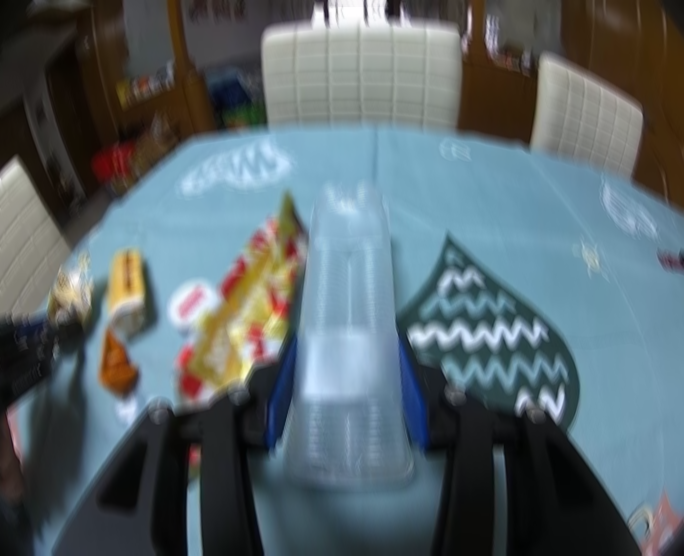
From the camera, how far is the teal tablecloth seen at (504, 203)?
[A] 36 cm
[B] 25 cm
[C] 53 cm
B
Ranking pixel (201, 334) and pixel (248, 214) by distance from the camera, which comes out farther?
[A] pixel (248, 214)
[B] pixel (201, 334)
A
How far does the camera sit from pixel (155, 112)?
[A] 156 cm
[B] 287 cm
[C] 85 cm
A
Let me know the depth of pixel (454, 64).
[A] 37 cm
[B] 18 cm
A
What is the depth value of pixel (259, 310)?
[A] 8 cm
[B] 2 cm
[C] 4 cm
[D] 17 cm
D
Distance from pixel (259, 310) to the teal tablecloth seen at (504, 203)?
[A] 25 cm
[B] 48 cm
A
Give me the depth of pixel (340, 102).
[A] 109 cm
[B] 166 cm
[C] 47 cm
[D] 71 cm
C
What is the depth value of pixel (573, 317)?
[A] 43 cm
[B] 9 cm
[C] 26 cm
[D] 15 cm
D
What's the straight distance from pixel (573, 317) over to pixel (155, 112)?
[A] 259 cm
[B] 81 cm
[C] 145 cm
A
